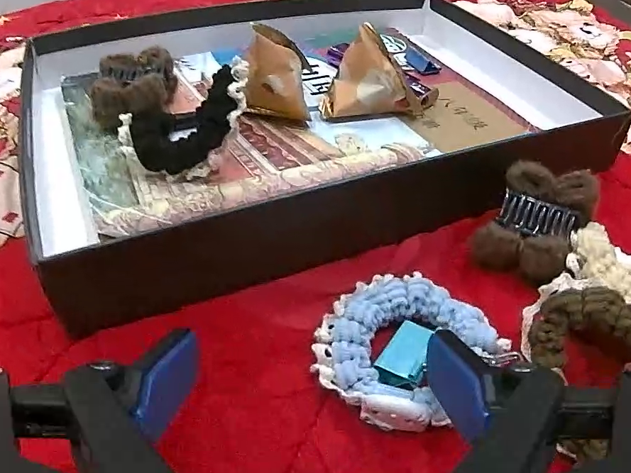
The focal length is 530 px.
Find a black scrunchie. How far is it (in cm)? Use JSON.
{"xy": [163, 155], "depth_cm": 23.6}
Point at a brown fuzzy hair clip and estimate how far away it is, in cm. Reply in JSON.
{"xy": [526, 242], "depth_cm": 21.1}
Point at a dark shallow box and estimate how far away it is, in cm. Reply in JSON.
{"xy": [96, 280], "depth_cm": 16.8}
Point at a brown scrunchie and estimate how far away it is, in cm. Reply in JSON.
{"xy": [620, 325], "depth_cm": 15.7}
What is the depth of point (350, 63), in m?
0.297
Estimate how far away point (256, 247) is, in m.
0.195
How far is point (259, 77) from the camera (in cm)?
28.2
